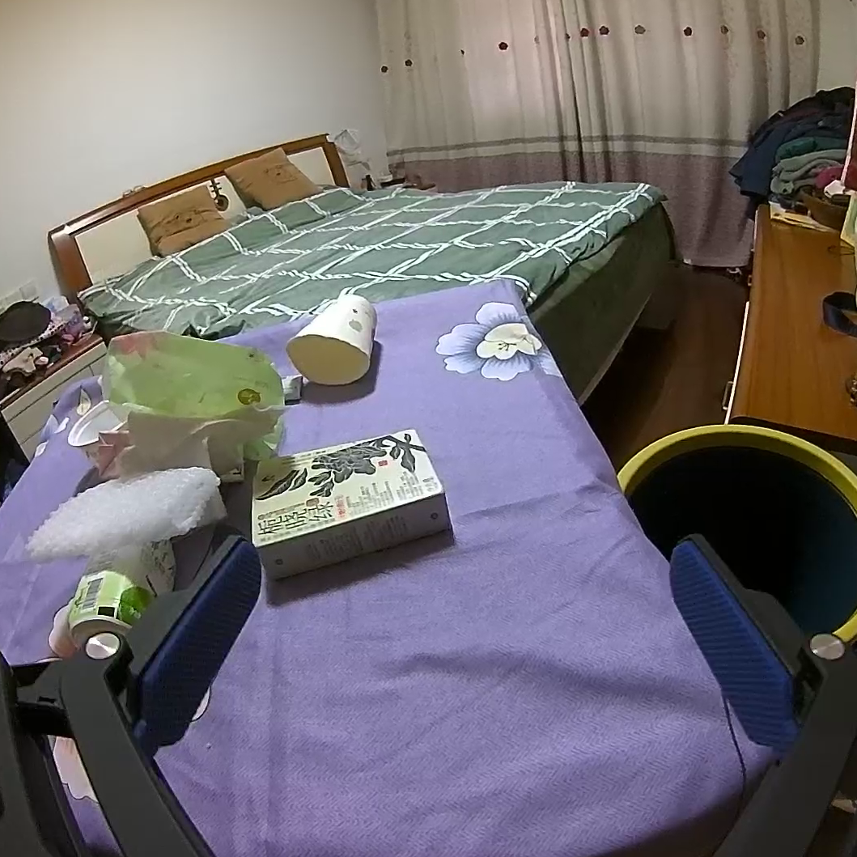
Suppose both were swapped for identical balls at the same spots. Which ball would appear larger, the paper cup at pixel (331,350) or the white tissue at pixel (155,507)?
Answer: the white tissue
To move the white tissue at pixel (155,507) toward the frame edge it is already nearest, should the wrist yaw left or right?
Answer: right
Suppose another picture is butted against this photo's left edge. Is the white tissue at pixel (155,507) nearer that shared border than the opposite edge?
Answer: yes
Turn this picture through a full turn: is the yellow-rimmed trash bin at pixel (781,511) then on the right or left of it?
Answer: right
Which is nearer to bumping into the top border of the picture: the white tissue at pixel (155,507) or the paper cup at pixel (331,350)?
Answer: the paper cup
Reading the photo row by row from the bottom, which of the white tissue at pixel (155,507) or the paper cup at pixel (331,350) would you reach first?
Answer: the white tissue
